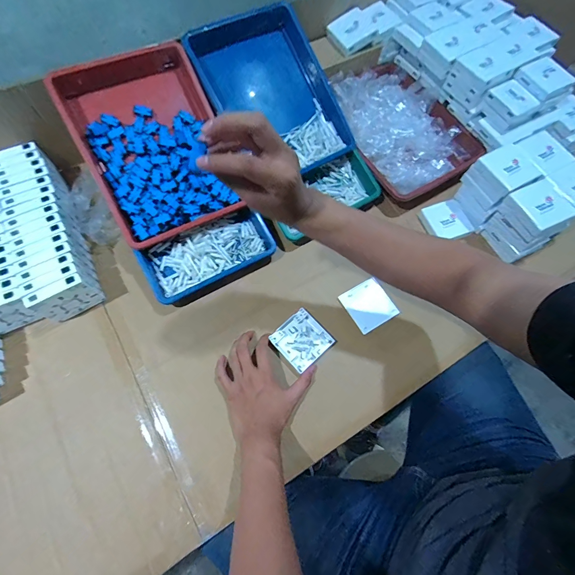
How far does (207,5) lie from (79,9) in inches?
30.58

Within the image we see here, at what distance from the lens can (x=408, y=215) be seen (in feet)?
2.207

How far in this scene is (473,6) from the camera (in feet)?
2.245

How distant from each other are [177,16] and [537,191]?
2.257m

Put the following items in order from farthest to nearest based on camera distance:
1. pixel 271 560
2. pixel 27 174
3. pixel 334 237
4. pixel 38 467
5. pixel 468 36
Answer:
1. pixel 468 36
2. pixel 27 174
3. pixel 38 467
4. pixel 334 237
5. pixel 271 560

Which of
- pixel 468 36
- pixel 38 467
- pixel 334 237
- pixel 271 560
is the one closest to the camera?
pixel 271 560

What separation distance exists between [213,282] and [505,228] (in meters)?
0.578

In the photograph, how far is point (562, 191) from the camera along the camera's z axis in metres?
0.558

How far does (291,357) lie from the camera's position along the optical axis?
1.784 feet

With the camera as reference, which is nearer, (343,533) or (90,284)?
(343,533)

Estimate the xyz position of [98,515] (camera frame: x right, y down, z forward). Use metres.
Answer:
(-0.277, 0.334, 0.451)

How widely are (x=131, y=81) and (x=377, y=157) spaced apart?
502mm

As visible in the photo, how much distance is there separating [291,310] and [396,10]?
2.345ft

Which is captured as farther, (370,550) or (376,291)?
(376,291)

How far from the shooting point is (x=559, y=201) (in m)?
0.548

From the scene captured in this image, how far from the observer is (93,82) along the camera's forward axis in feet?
1.736

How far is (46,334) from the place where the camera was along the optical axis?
1.776 feet

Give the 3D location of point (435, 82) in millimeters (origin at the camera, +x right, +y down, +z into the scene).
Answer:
(333, -463, 695)

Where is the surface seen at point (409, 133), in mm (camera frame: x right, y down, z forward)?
(263, -332, 663)

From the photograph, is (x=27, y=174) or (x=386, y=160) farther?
(x=386, y=160)

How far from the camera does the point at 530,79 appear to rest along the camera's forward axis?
62.4 cm

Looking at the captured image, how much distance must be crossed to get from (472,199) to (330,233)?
1.339 feet

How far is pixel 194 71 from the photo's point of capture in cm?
55.8
